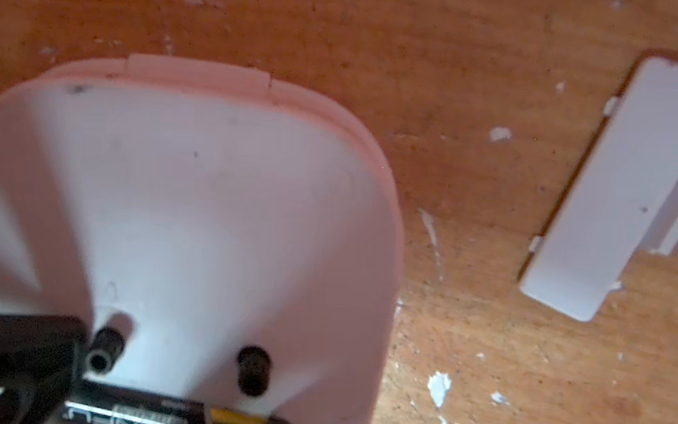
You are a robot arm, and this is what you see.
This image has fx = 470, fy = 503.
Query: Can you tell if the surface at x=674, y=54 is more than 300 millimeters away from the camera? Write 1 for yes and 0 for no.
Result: 0
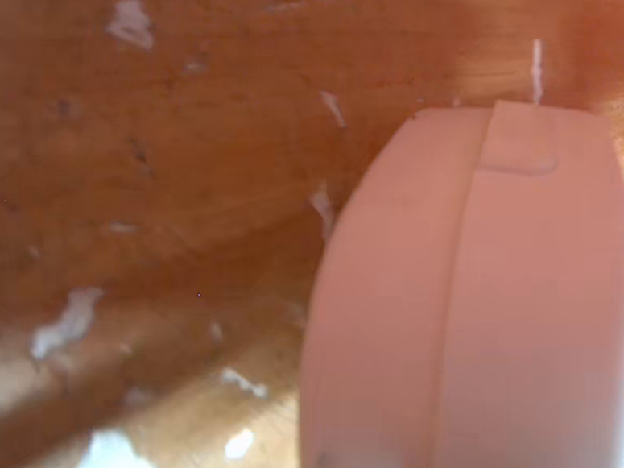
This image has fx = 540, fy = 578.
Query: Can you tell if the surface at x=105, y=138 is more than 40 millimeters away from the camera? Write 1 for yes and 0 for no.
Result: 1
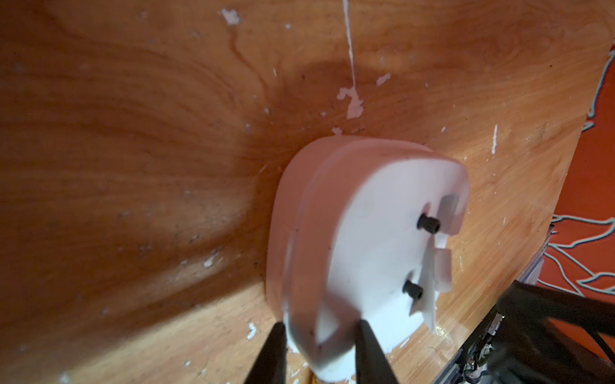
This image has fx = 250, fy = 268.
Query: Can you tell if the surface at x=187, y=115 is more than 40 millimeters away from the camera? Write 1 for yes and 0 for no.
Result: 1
